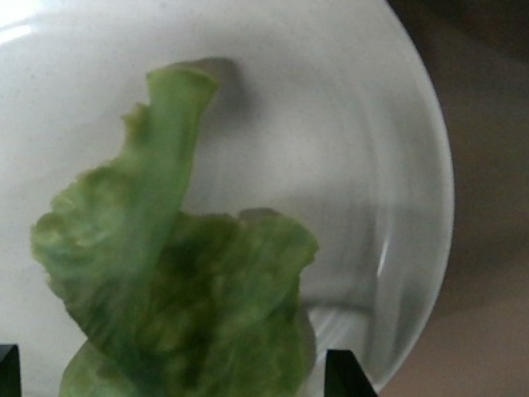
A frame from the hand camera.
> How far should you strafe to line up with the lettuce at (182,382)?
0.4 centimeters to the right
